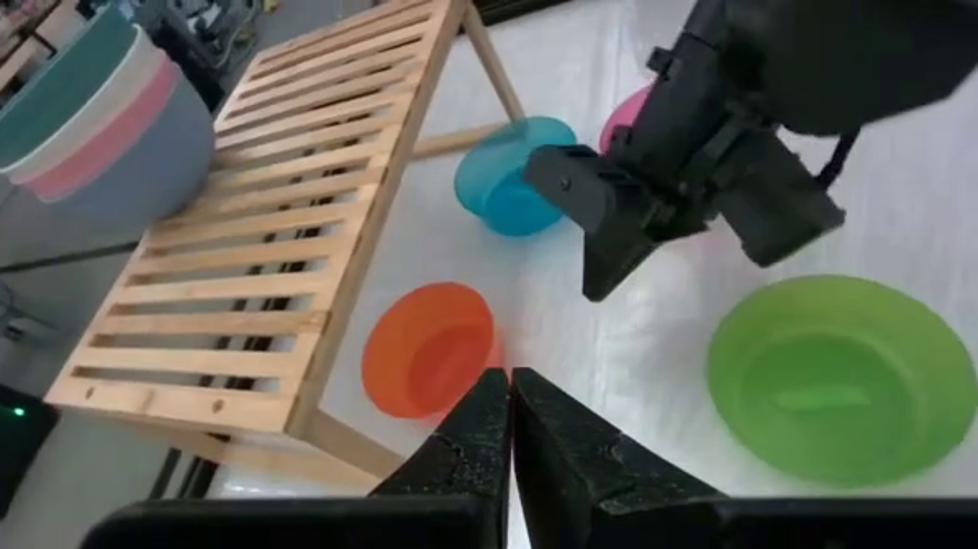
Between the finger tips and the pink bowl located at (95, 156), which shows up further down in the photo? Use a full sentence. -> In the photo, the finger tips appear further down.
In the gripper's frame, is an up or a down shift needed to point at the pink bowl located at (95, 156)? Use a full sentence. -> In the gripper's frame, pointing straight at the pink bowl located at (95, 156) requires the gripper to move up.
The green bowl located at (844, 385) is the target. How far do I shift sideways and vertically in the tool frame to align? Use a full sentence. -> To center the green bowl located at (844, 385) on the tool axis, the gripper moves 21.3 centimeters to the right and 9.5 centimeters down.
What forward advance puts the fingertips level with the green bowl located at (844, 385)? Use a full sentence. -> The fingertips would draw level with the green bowl located at (844, 385) after a forward move of 17.3 centimeters.
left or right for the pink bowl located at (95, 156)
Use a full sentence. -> To bring the tool in line with the pink bowl located at (95, 156), nudge it left.
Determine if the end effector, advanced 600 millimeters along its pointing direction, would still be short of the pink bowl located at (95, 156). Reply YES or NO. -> NO
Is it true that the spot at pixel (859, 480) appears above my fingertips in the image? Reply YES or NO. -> NO.
